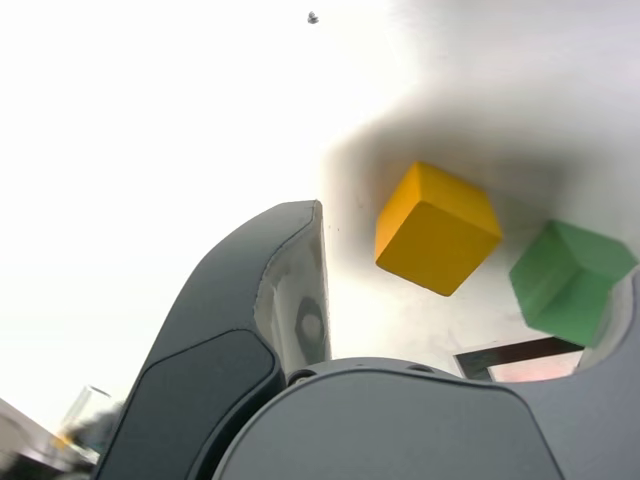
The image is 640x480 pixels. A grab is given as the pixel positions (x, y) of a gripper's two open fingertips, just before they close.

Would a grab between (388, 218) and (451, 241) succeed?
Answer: No

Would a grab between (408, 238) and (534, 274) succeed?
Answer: No

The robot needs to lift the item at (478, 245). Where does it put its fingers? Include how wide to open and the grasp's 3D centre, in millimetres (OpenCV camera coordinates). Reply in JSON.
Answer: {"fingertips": [[356, 180], [495, 255]], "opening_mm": 83, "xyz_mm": [56, -11, 196]}

